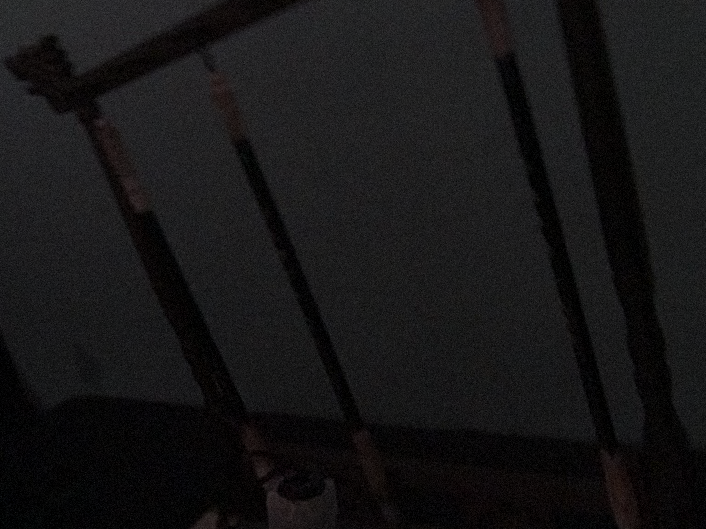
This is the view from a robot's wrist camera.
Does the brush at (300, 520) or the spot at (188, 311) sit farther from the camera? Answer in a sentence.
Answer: Out of the brush at (300, 520) and the spot at (188, 311), the one further from the camera is the spot at (188, 311).
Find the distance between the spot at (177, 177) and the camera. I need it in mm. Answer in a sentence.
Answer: From the lens, the spot at (177, 177) is about 610 mm away.
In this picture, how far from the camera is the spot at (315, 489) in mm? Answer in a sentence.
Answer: Along the camera's viewing axis, the spot at (315, 489) is 140 mm out.
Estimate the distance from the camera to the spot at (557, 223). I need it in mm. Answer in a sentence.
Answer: In this image, the depth of the spot at (557, 223) is roughly 255 mm.
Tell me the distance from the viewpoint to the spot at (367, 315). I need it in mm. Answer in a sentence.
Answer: From the viewpoint of this photo, the spot at (367, 315) is 575 mm away.
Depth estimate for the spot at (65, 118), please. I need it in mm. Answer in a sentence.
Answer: From the lens, the spot at (65, 118) is about 654 mm away.
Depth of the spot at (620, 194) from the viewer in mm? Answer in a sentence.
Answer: The spot at (620, 194) appears at a camera distance of 248 mm.
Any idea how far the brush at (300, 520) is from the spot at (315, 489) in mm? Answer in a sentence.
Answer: As the crow flies, the brush at (300, 520) to the spot at (315, 489) is 7 mm.
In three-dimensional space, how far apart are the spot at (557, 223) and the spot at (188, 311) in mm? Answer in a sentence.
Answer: In the real scene, the spot at (557, 223) and the spot at (188, 311) are separated by 210 mm, point to point.
